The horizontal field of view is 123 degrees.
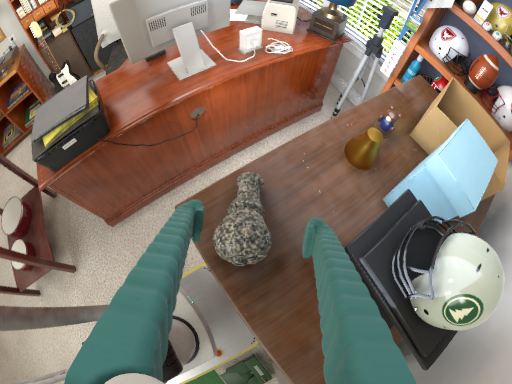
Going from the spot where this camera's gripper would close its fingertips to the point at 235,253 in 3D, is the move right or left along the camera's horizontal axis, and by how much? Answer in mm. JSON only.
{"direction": "left", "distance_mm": 30}

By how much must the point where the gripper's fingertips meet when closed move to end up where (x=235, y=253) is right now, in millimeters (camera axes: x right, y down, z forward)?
(-30, 51, 65)

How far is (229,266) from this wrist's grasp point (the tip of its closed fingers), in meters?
0.176

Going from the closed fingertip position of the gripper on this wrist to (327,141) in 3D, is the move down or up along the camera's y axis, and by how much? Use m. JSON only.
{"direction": "up", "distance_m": 0.169}

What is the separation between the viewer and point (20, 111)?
1.653 meters

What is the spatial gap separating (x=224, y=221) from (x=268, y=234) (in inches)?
3.06

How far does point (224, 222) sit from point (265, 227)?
6.9 centimetres

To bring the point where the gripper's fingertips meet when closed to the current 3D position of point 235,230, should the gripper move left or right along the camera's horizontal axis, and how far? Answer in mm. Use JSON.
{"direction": "left", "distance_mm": 29}

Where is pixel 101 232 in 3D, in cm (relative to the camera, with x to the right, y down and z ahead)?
(-112.8, 29.6, 146.5)

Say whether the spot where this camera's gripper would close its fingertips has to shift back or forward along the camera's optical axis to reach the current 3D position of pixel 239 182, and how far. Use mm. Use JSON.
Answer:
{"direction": "forward", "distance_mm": 166}

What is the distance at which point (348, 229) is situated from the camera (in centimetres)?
47.4

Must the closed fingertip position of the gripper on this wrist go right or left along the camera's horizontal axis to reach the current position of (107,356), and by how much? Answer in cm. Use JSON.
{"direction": "left", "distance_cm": 3.8}

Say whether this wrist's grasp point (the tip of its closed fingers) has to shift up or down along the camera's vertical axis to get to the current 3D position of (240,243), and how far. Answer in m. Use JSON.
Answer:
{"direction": "down", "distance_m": 0.034}

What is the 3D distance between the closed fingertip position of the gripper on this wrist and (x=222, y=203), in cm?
19.9

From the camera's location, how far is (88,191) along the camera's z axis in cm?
107.2

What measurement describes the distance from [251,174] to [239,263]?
171 millimetres

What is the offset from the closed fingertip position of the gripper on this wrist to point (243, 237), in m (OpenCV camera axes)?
(-0.017, 0.025, 0.064)

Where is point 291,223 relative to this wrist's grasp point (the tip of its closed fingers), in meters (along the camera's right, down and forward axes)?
(0.075, 0.018, 0.176)

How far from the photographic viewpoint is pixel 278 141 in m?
1.795

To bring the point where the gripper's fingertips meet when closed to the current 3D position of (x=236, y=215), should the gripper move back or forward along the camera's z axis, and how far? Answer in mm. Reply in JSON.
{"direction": "forward", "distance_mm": 96}
